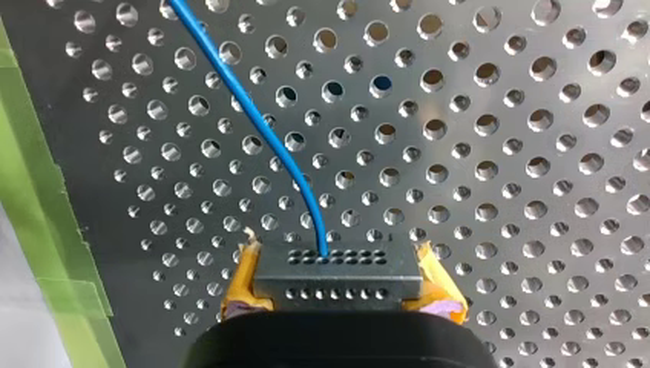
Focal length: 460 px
From where the camera sits, does the black connector located at [338, 278] lie nearer than the point at [132, 62]? True or false?

true

Where along the depth axis is the point at [436, 296], counting from the camera (cm)?

11.2 centimeters

Say the depth of the point at [348, 239]. Report lengths in cm.

22.2 centimeters

Could you check which is nearer to the camera, the point at [59, 328] or the point at [420, 169]?

the point at [420, 169]

Tell me which of the point at [353, 325] and the point at [310, 121] is more distant from the lens.

the point at [310, 121]

For the log: distance between the black connector located at [338, 278] and the point at [310, 121] (cm)?

10.3 centimeters

